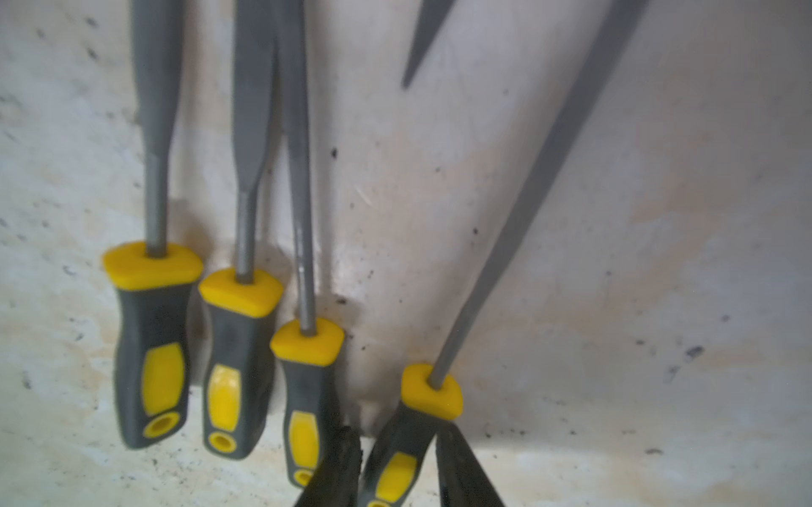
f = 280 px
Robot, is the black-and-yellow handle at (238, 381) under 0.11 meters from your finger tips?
Yes.
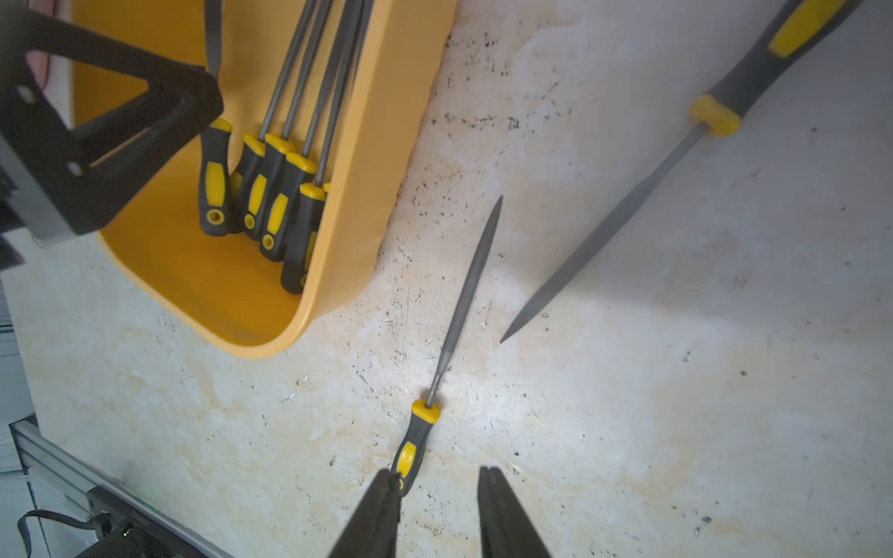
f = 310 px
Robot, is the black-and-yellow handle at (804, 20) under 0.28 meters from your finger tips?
Yes.
